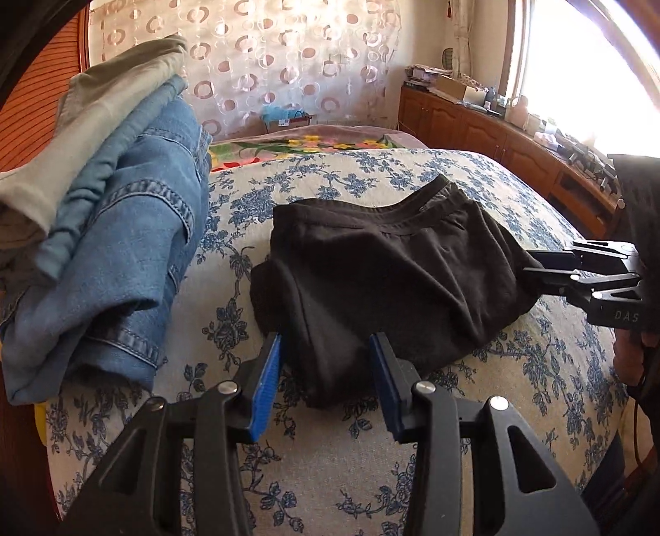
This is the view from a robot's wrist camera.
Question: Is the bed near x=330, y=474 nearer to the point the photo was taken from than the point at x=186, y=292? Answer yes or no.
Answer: yes

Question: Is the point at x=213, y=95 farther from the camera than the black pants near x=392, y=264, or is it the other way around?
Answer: point at x=213, y=95

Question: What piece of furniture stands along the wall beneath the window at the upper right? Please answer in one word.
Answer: Cabinet

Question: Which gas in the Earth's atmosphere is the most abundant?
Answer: Nitrogen is the most abundant gas in the Earth's atmosphere.

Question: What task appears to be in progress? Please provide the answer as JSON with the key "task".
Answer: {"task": "folding clothes on a bed"}

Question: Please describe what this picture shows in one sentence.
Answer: A dark garment lies on a bed with a blue floral cover, with black gripper jaws in the foreground, a pile of clothes including denim on the left, and a wooden cabinet beside a bright window in the background.

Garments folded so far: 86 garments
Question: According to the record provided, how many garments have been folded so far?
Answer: A total of 86 garments have been folded so far.

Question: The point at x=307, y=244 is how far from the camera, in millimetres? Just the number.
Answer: 147

